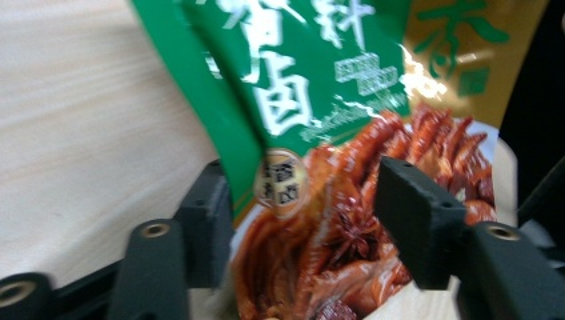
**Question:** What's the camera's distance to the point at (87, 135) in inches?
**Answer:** 5.6 inches

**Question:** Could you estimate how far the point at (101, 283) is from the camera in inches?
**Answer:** 2.4 inches

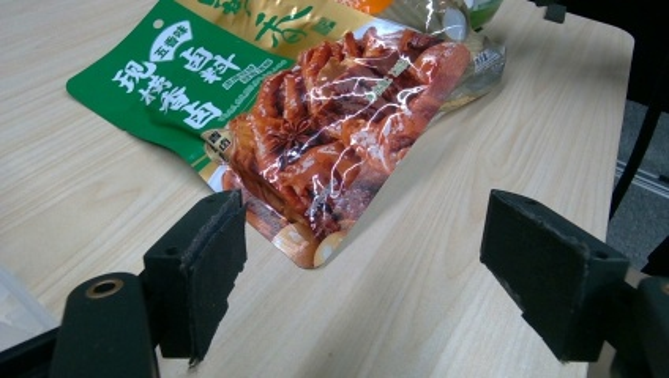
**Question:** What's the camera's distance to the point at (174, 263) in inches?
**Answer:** 2.6 inches

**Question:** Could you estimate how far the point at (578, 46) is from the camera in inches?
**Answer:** 13.5 inches

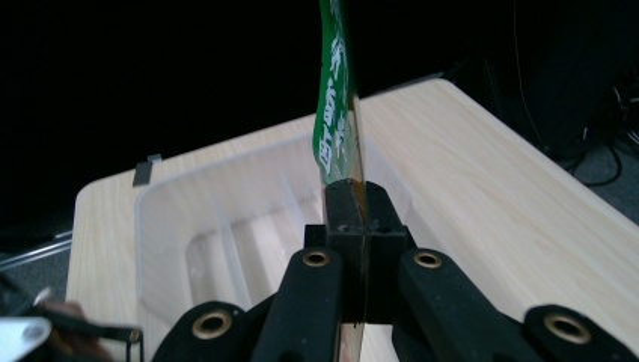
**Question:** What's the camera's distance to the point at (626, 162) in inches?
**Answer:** 53.8 inches

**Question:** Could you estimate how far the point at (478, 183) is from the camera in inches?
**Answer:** 16.5 inches

